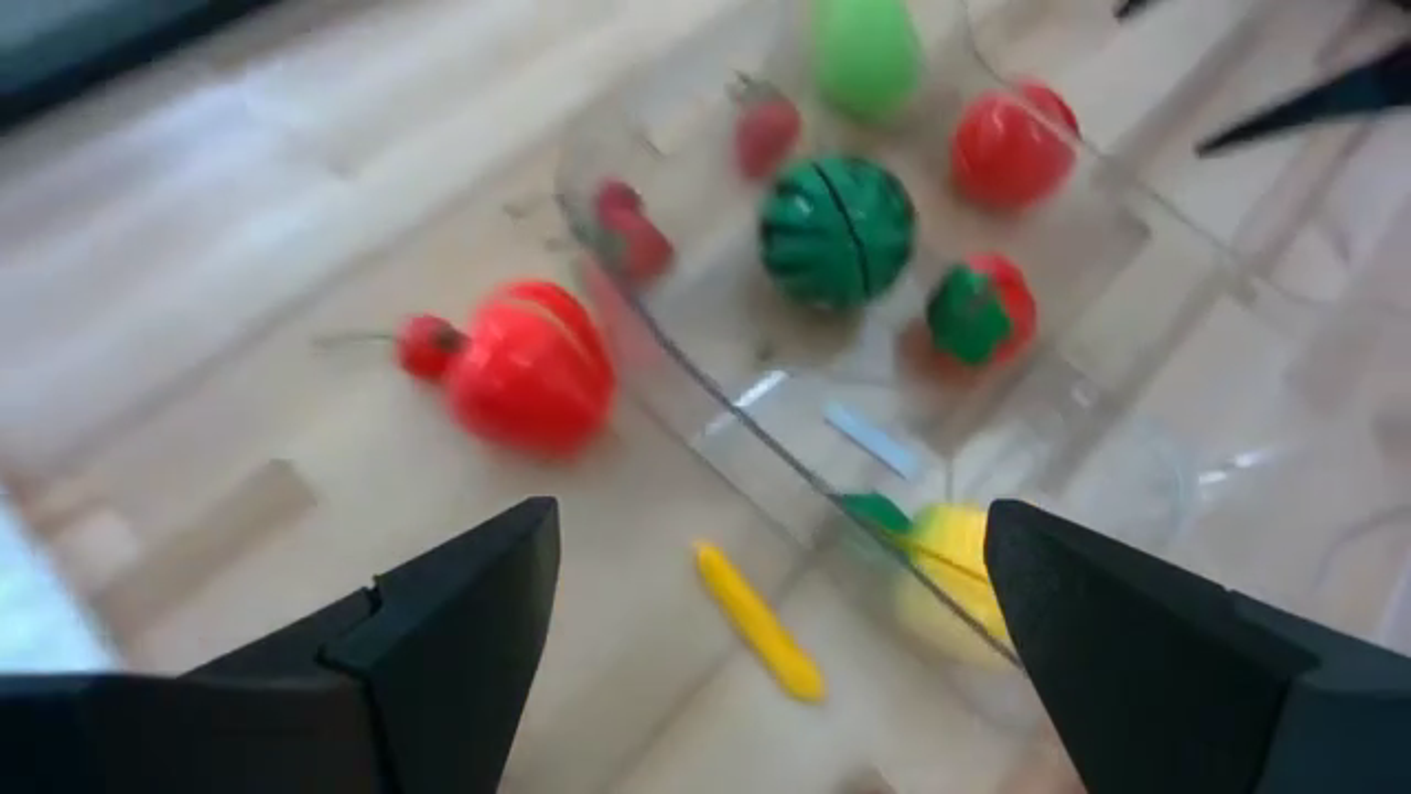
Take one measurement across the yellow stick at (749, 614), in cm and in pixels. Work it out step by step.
True size ≈ 7.1 cm
Edge pixels: (694, 546), (819, 702)
Size in pixels = sqrt((819 - 694)^2 + (702 - 546)^2) = 200 px
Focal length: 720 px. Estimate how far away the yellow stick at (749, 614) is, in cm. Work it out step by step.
Distance from the camera = focal length * true size / size in pixels = 720 * 7.1 / 200 = 25.6 cm
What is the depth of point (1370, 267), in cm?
36.7
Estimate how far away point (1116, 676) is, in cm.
7.8
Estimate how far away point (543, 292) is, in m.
0.259
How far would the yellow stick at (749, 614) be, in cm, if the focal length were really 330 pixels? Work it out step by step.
Distance from the camera = focal length * true size / size in pixels = 330 * 7.1 / 200 = 11.7 cm
